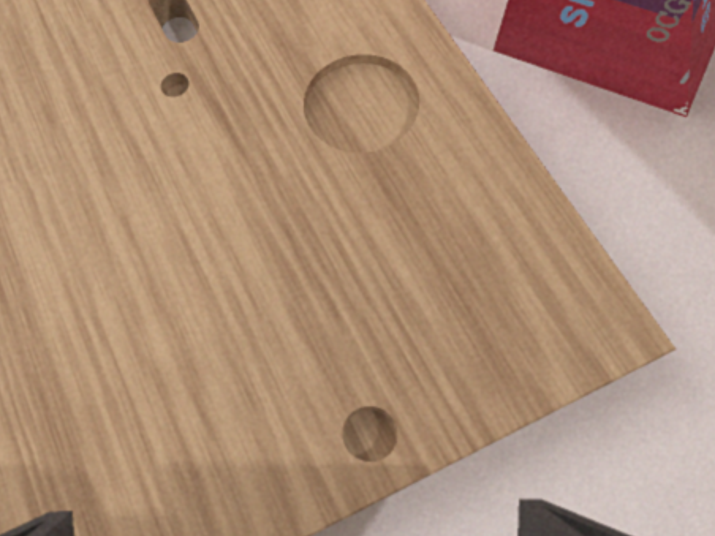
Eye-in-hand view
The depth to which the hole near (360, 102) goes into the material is 0.3cm.
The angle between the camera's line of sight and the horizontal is 68 degrees.
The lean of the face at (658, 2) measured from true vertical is 0 degrees.
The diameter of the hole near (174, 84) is 0.8cm.
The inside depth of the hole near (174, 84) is 0.5cm.
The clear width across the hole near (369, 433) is 1.2cm.
